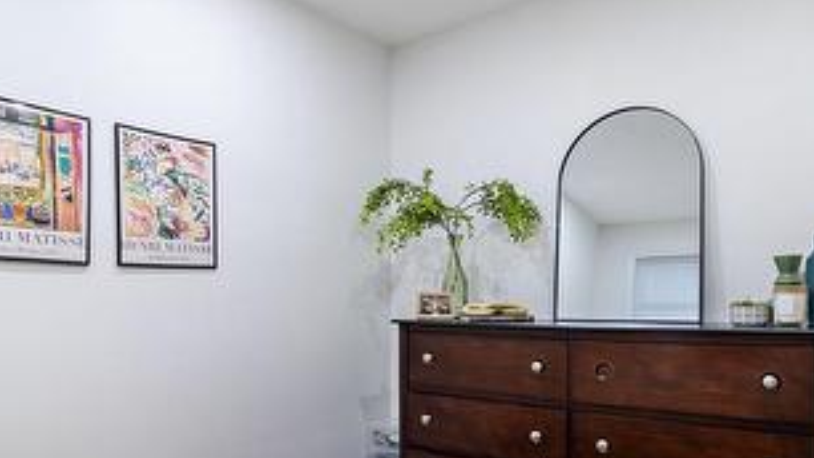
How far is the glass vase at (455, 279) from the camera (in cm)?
310.0
